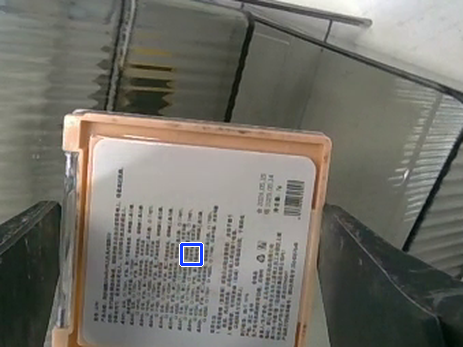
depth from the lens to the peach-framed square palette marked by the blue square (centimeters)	13.6
